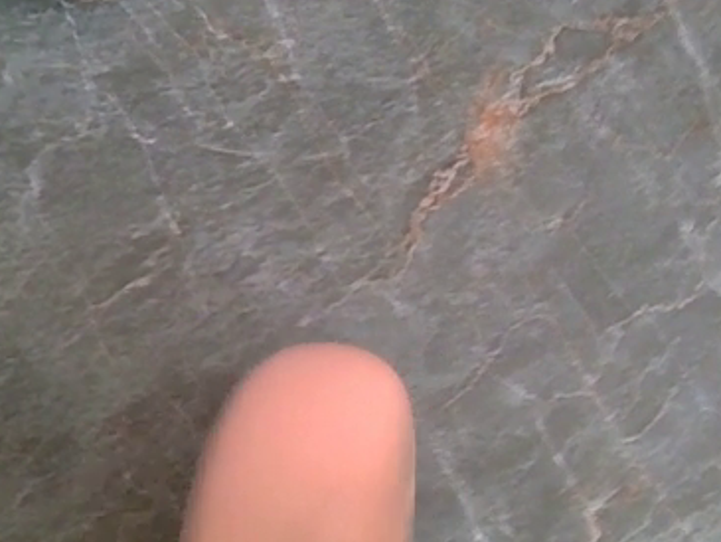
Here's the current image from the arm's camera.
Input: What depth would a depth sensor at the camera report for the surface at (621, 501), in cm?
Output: 14.5 centimeters.
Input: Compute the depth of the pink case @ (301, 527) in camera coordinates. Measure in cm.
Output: 7.1 centimeters.
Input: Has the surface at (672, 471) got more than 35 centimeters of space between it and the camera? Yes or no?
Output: No.
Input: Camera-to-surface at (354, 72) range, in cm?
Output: 13.5 centimeters.
